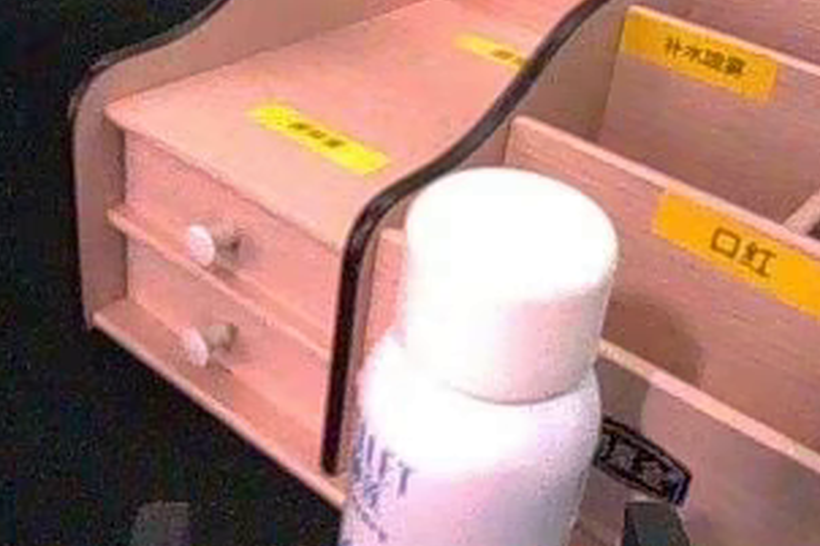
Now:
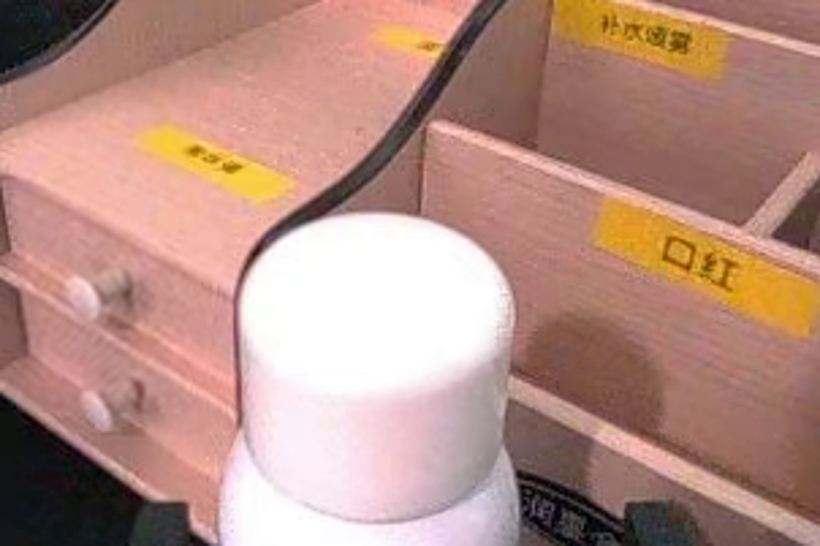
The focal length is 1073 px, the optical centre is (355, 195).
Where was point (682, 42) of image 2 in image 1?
[737, 66]
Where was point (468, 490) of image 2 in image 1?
[569, 386]
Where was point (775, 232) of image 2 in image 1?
[810, 231]
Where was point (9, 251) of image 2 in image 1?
[124, 202]
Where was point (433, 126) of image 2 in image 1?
[518, 120]
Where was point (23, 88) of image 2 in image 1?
[154, 60]
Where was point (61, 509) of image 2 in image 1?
[157, 430]
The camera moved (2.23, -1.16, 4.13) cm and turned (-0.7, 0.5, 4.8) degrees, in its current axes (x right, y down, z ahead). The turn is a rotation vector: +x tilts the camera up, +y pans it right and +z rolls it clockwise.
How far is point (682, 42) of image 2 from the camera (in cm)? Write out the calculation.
In image 1: (737, 66)
Lens distortion: small
Without the rotation = (737, 66) rotated by (0.7, -0.5, -4.8) degrees = (714, 22)
Parallax in x = 714 − 682 = 32 px
Pixels from centre = 714 − 355 = 359 px
Depth = (focal length × move right − pixels from centre × move ahead) / parallax = (1073 × 2.23 − 359 × 4.13) / 32 = (2392.79 − 1482.67) / 32 = 910.12 / 32 = 28.4 cm
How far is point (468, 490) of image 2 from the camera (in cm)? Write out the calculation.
In image 1: (569, 386)
Lens distortion: small
Without the rotation = (569, 386) rotated by (0.7, -0.5, -4.8) degrees = (573, 354)
Parallax in y = 354 − 490 = -136 px
Pixels from centre = 354 − 195 = 159 px
Depth = (focal length × move down − pixels from centre × move ahead) / parallax = (1073 × (-1.16) − 159 × 4.13) / (-136) = (-1244.68 − 656.67) / (-136) = -1901.35 / (-136) = 14.0 cm
